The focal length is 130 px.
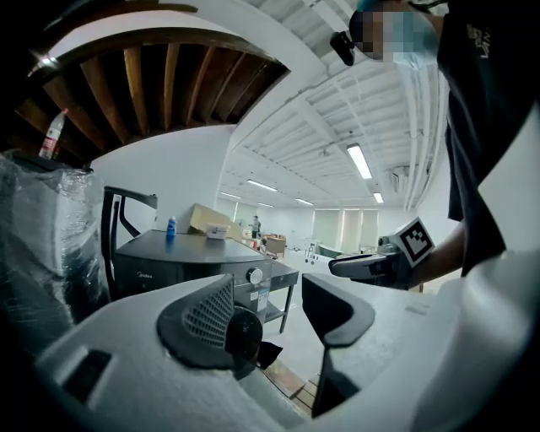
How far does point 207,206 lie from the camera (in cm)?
173.5

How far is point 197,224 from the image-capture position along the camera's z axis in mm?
1057

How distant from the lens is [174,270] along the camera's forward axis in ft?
1.018

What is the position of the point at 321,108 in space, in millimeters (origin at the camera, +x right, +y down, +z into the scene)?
(700, -1447, 1403)

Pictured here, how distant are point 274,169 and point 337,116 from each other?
218.9 centimetres

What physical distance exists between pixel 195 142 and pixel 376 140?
2.865 metres

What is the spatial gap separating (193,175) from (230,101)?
109.7cm

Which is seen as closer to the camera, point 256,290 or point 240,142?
point 256,290

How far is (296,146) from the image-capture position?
2.450 m

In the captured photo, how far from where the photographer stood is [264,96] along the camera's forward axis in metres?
1.169

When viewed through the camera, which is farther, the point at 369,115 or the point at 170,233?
the point at 369,115

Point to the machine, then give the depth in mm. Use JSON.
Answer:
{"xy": [190, 256], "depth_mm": 386}

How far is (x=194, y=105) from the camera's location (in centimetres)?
113.8

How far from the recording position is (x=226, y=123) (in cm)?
170.4

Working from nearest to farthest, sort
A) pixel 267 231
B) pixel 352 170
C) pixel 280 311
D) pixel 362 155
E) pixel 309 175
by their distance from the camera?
pixel 280 311
pixel 362 155
pixel 352 170
pixel 309 175
pixel 267 231

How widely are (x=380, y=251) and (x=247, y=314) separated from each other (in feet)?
1.772

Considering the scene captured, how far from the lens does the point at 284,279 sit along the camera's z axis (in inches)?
45.06

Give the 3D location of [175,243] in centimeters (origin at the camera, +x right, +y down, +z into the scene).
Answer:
(-43.8, 14.5, 49.9)
